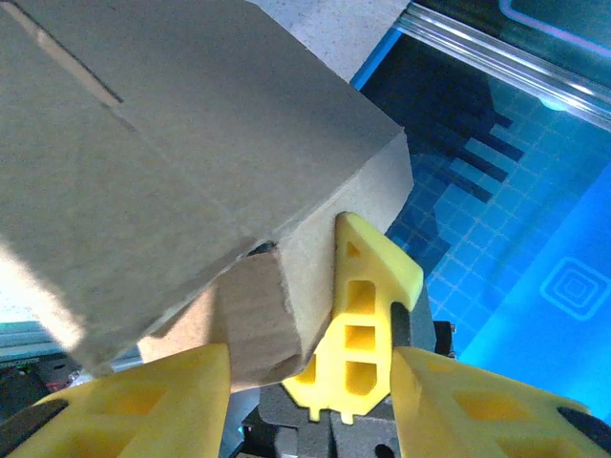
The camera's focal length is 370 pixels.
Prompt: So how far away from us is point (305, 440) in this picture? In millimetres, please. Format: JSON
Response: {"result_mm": 114}

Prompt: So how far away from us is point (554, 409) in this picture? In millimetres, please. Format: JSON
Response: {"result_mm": 61}

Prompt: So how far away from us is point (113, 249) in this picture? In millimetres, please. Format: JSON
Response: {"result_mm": 67}

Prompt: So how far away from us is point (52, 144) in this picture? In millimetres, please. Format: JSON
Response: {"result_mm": 76}

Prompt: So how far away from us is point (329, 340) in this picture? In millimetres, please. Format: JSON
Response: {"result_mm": 118}

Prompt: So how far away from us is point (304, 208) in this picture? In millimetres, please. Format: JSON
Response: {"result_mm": 105}

